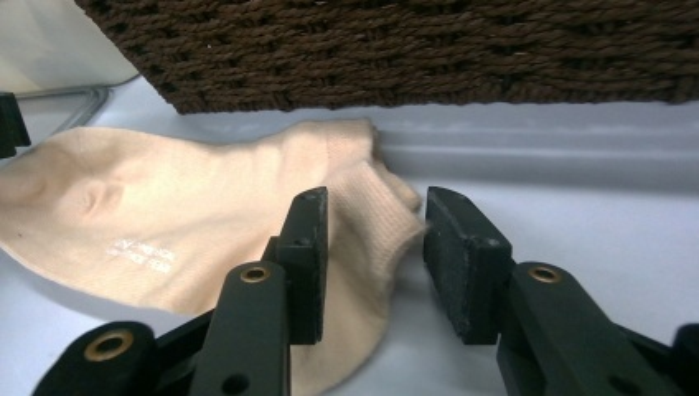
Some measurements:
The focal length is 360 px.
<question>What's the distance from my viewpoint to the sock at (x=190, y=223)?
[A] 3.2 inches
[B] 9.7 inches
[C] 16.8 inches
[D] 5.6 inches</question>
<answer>D</answer>
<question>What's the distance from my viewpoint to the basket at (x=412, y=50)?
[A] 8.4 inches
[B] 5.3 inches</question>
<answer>B</answer>
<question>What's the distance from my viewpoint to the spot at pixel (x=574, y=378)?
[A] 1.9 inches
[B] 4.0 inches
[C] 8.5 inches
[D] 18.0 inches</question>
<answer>A</answer>
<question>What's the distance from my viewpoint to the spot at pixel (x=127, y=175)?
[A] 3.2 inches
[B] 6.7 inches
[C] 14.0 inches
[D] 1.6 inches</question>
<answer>B</answer>
